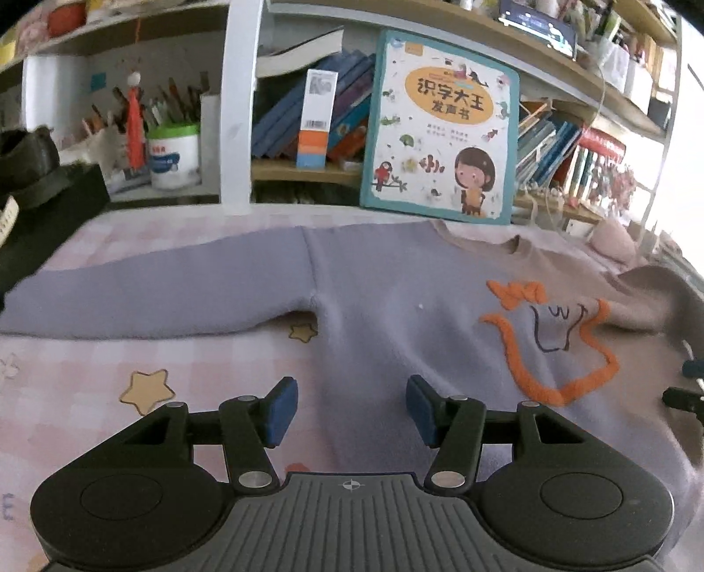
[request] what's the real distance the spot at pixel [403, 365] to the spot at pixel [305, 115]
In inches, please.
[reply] 14.5 in
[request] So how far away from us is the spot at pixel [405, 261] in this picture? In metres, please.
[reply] I'd estimate 0.299 m.
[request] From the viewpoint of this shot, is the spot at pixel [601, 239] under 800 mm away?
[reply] Yep
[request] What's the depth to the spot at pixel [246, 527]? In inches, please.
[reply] Somewhere near 1.8 in.
